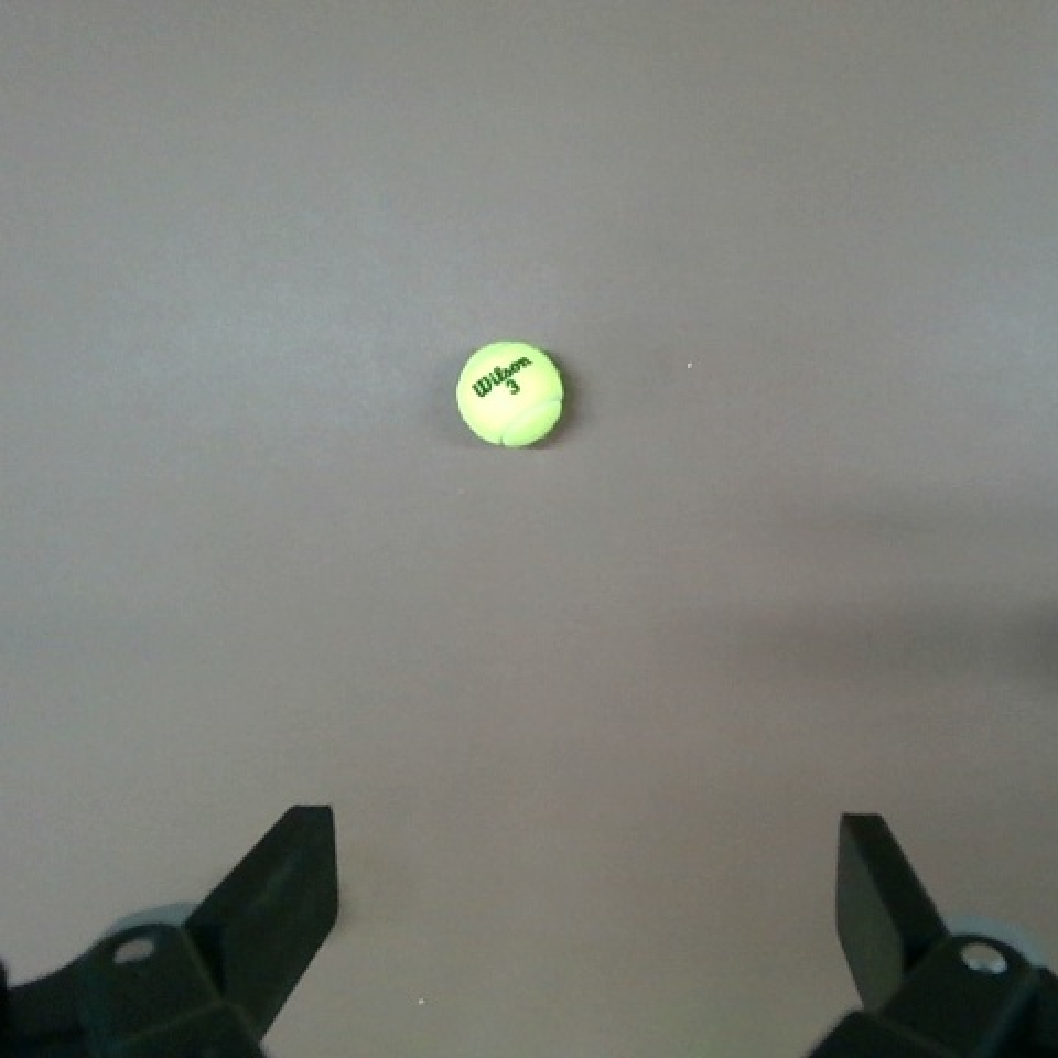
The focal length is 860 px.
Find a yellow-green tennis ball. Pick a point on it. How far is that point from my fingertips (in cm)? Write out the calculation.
Where the fingertips would meet: at (588, 861), depth ≈ 16.4 cm
Yellow-green tennis ball: at (510, 384), depth ≈ 54.0 cm
Ahead = object depth - fingertip depth = 54.0 - 16.4 = 37.6 cm
Right of the fingertips ≈ -7.3 cm
Down from the fingertips ≈ -15.9 cm
Total distance = √(ahead² + right² + down²) = √(37.6² + (-7.3)² + (-15.9)²) = 41.5 cm
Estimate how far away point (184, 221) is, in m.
0.58
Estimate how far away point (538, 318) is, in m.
0.59
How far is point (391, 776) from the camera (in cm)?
64.2
